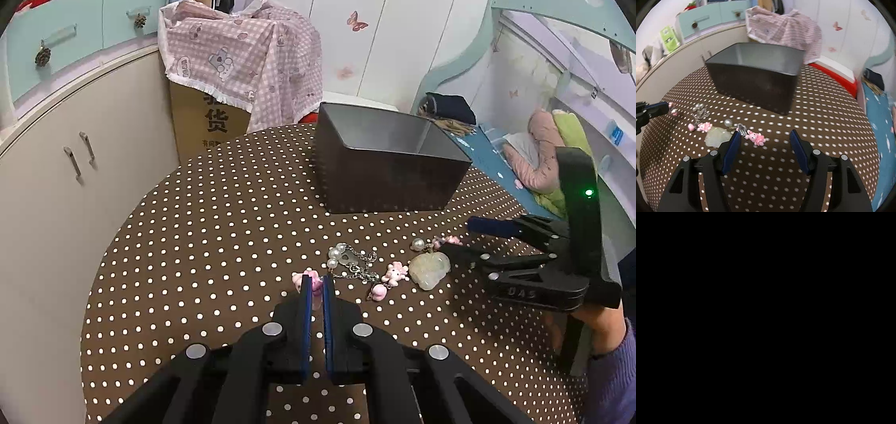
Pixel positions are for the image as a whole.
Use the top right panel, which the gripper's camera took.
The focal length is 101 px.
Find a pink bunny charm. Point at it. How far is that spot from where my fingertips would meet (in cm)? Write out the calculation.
Where the fingertips would meet: at (765, 136), depth ≈ 12.9 cm
Pink bunny charm: at (755, 138), depth ≈ 12.0 cm
Ahead = object depth − fingertip depth = 12.0 − 12.9 = -0.9 cm
Right of the fingertips ≈ -1.1 cm
Down from the fingertips ≈ -0.1 cm
Distance = √(ahead² + right² + down²) = √((-0.9)² + (-1.1)² + (-0.1)²) = 1.4 cm
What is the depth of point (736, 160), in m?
0.106
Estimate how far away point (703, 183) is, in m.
0.083
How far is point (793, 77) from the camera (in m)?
0.092
